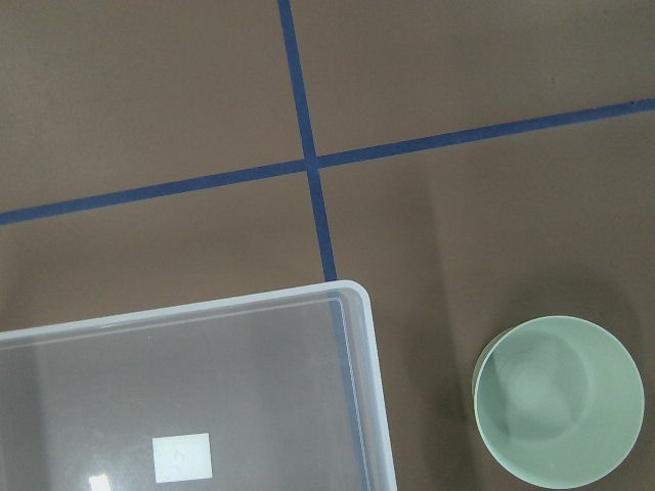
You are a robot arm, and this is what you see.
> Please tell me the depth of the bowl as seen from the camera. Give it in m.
Approx. 0.372 meters
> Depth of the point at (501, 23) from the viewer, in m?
Approx. 0.384 meters
